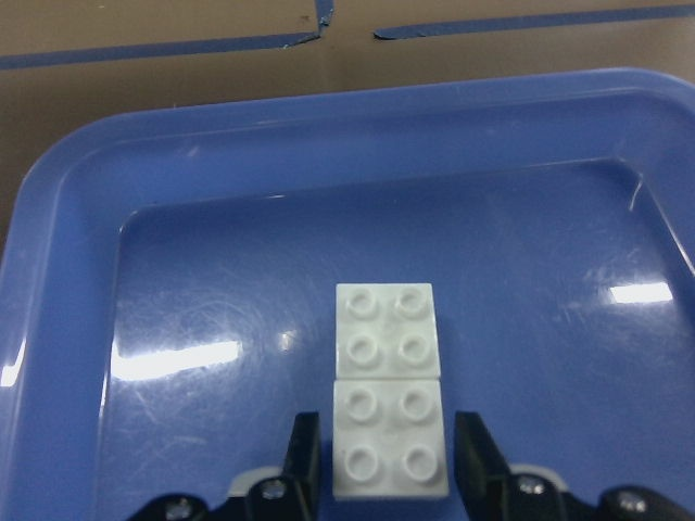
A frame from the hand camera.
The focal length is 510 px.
Operator: How big a vertical shift, in the end effector's frame, aims the gripper at the large shallow blue plastic tray at [65, 271], in cm? Just the number. Use signs: + is up.
Robot: 5.2
Operator: Checking: how far is the large shallow blue plastic tray at [65, 271] from my camera right now, in cm? Just the number.
Robot: 17.2
Operator: On which side, left or right, of the fingers is the large shallow blue plastic tray at [65, 271]?
Robot: left
